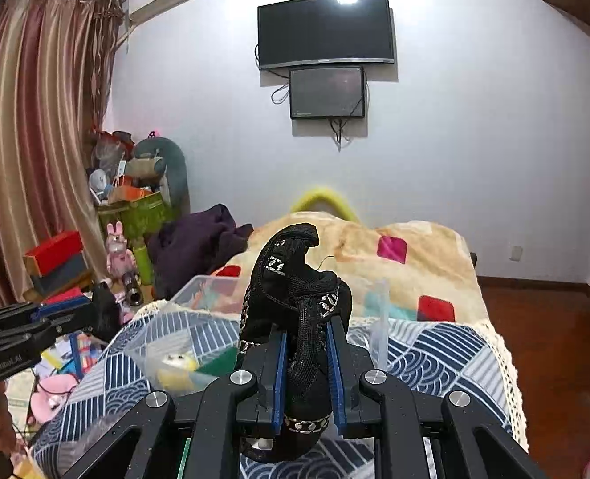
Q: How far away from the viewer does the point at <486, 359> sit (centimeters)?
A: 22.5
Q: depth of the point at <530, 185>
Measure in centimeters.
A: 117.2
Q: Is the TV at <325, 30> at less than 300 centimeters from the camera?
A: yep
